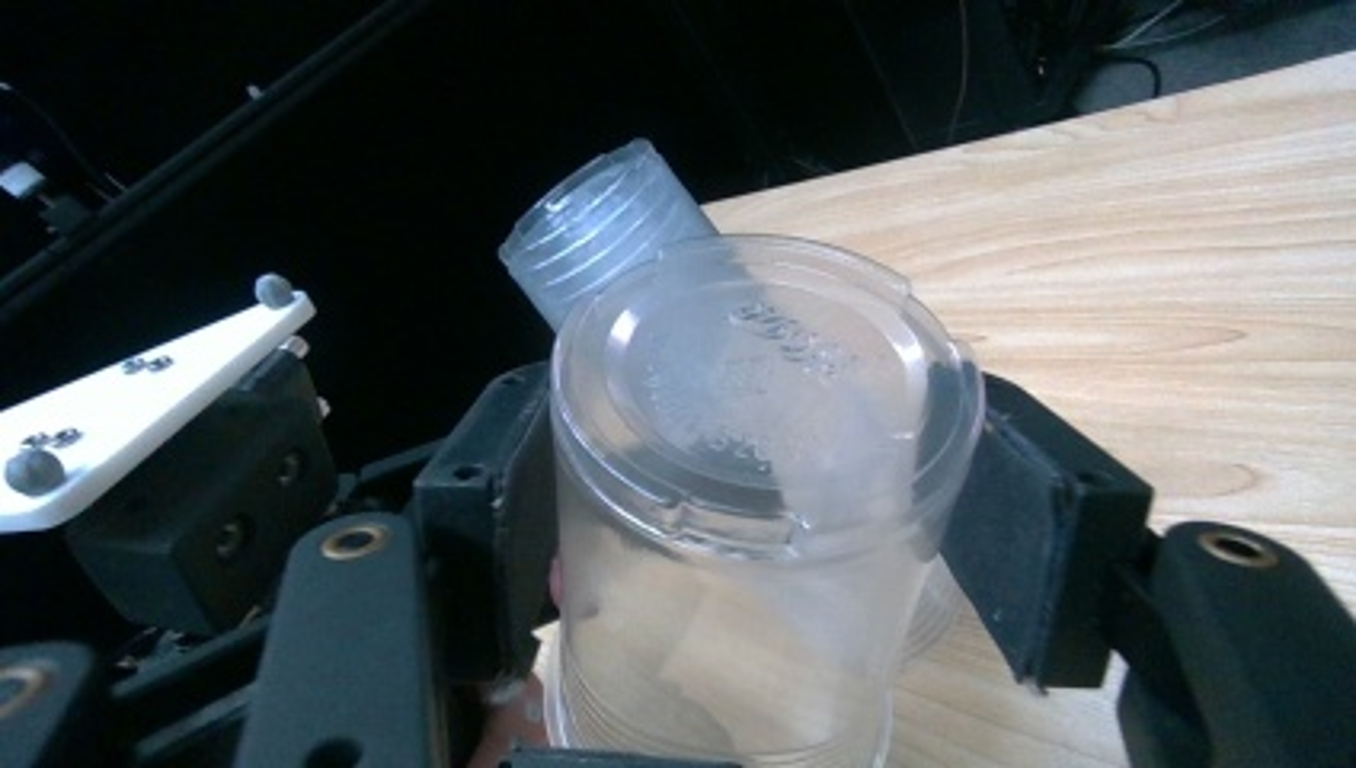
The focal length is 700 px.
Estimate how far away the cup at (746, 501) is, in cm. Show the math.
True size ≈ 5.2 cm
Endpoints: (556, 499), (950, 504)
Apparent size = √((950 - 556)² + (504 - 499)²) = 394 px
Distance = focal length × true size / apparent size = 700 × 5.2 / 394 = 9.2 cm
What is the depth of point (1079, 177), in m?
0.373
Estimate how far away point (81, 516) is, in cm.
12.8
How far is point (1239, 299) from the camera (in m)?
0.261
